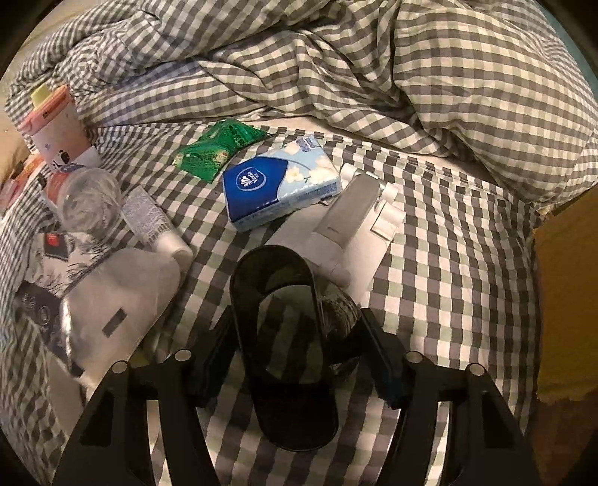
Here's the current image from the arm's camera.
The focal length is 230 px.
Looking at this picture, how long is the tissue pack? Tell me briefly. around 7.1 cm
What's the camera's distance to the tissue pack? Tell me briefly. Its depth is about 13.4 cm.
